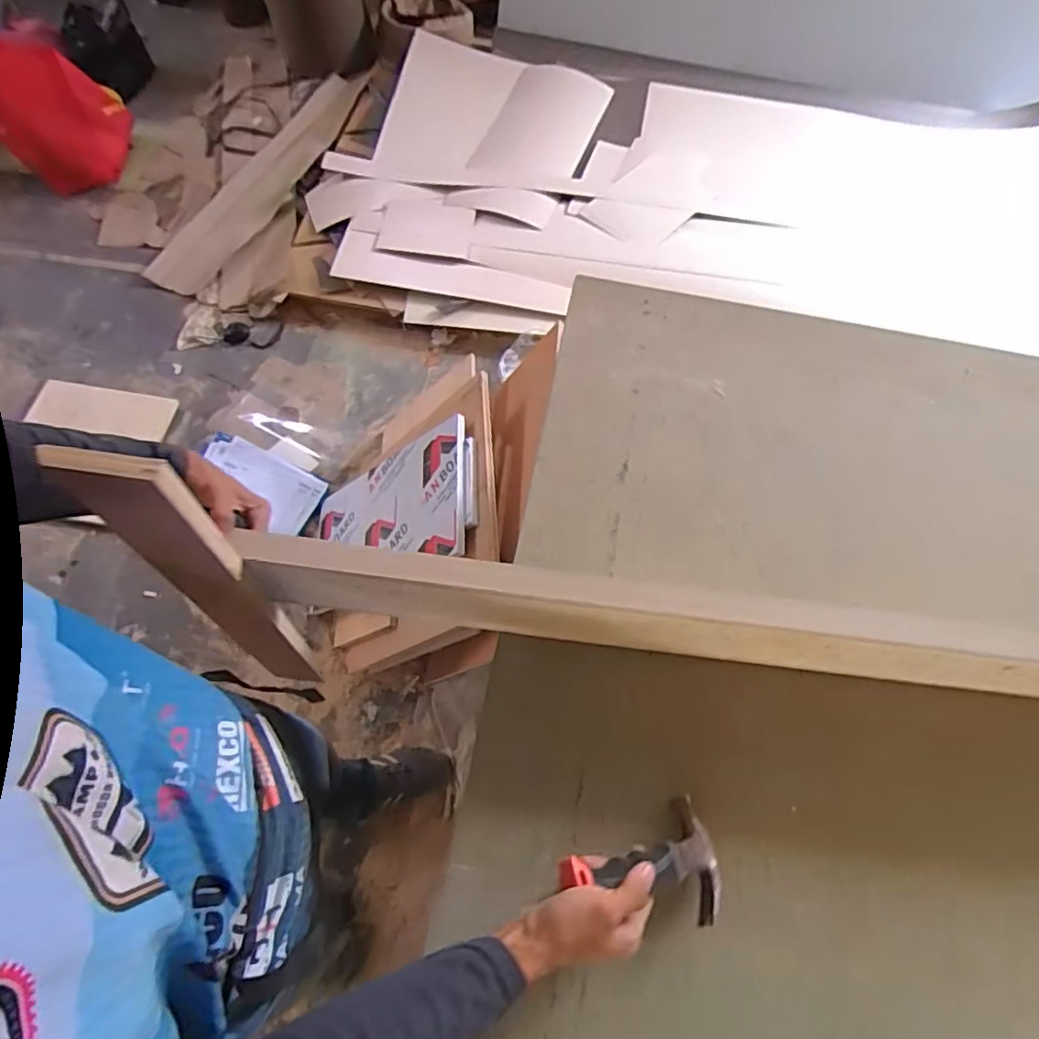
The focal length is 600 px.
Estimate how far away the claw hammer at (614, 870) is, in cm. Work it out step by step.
Edges: (557, 866), (719, 866)
Actual size across the view ≈ 14.4 cm
Size in pixels = 719 - 557 = 162 px
Depth = focal length × actual size / size in pixels = 600 × 14.4 / 162 = 53.3 cm
